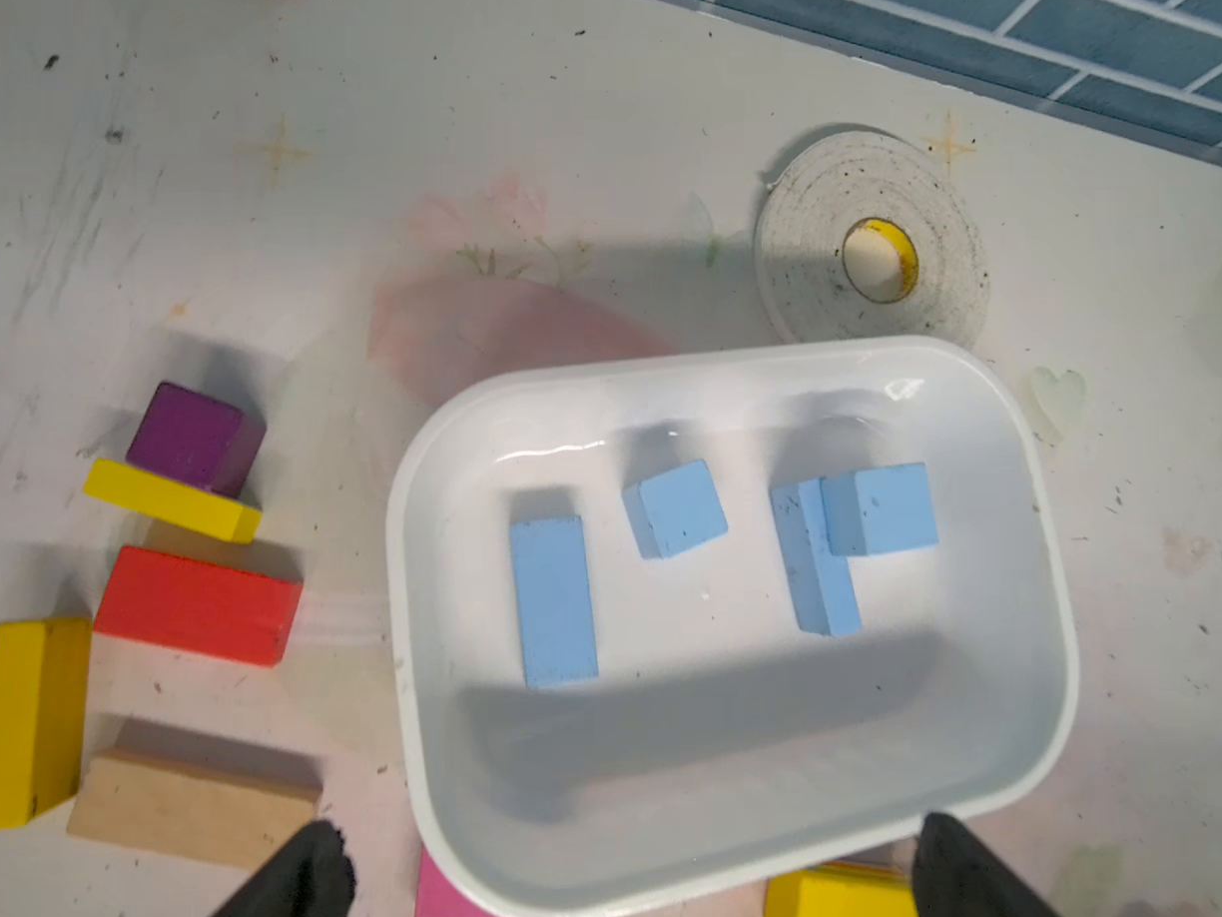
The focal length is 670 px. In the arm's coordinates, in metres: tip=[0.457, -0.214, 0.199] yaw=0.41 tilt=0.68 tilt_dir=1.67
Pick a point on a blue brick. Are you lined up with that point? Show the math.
Blue brick: pixel (544, 544)
Spot straight below the gripper: (521, 662)
Gap right in the image ≈ 0.007 m
Gap up in the image ≈ 0.042 m
Image right, in the arm's axes = (cos(yaw), sin(yaw)) = (cos(0.41), sin(0.41)) = (0.917, 0.399)
Image up, in the arm's axes = (-sin(yaw), cos(yaw)) = (-0.399, 0.917)
Move = gap right · image right + gap up · image up = 0.007 · (0.917, 0.399) + 0.042 · (-0.399, 0.917) = (-0.010, 0.041) m
Goal = tip + move = (0.457, -0.214) + (-0.010, 0.041) = (0.447, -0.173) m
Distance to move = √((-0.010)² + 0.041²) = 0.042 m
Lined up (within 0.02 m)? 0.042 ≥ 0.02, so no
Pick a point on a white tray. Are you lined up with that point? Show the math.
White tray: pixel (758, 748)
Spot straight below the gripper: (521, 662)
Gap right in the image ≈ 0.101 m
Gap up in the image ≈ -0.038 m
Image right, in the arm's axes = (cos(yaw), sin(yaw)) = (cos(0.41), sin(0.41)) = (0.917, 0.399)
Image up, in the arm's axes = (-sin(yaw), cos(yaw)) = (-0.399, 0.917)
Move = gap right · image right + gap up · image up = 0.101 · (0.917, 0.399) + (-0.038) · (-0.399, 0.917) = (0.108, 0.005) m
Goal = tip + move = (0.457, -0.214) + (0.108, 0.005) = (0.565, -0.209) m
Distance to move = √(0.108² + 0.005²) = 0.108 m
Lined up (within 0.02 m)? 0.108 ≥ 0.02, so no
